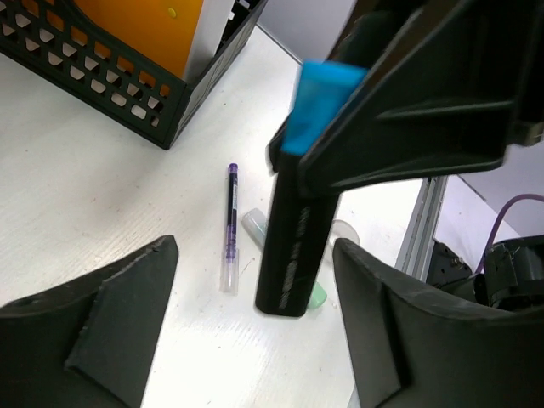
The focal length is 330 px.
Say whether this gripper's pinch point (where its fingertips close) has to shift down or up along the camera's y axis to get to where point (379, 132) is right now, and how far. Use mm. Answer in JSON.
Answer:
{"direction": "up", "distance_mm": 42}

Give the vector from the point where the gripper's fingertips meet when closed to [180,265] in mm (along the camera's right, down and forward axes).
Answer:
(-70, 35, 147)

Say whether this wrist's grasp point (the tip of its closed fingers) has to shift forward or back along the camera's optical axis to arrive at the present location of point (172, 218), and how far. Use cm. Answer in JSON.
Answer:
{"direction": "forward", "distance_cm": 16.4}

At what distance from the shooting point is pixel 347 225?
0.395 m

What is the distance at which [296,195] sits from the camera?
0.403ft

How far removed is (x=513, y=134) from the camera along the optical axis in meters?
0.126

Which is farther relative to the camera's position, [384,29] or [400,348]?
[384,29]

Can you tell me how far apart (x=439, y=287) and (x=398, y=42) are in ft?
1.336

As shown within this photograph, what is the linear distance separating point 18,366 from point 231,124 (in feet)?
1.221

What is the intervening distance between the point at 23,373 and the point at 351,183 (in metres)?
0.103

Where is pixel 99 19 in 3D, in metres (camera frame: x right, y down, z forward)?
(-0.145, -0.165, 0.290)

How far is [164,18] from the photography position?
275 millimetres

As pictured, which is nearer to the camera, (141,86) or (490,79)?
(490,79)

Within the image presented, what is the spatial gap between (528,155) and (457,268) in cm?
24.3

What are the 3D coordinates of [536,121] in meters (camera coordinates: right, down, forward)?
(0.102, -0.032, 0.124)

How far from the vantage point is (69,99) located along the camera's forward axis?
0.318 m

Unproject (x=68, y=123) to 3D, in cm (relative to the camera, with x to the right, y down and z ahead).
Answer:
(-18.3, -7.8, 30.7)

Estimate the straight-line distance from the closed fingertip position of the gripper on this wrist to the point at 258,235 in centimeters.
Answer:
19.3

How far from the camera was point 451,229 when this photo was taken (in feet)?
1.737

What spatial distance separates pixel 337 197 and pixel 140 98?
258 millimetres

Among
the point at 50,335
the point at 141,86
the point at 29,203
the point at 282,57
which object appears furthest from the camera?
the point at 282,57

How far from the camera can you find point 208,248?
31.7 cm

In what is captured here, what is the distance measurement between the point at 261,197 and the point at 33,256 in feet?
0.716

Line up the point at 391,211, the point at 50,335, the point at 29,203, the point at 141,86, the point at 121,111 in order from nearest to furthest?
the point at 50,335
the point at 29,203
the point at 141,86
the point at 121,111
the point at 391,211

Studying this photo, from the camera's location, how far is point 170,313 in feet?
0.899

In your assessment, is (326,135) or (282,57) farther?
(282,57)

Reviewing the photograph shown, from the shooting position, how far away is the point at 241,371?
0.280 m
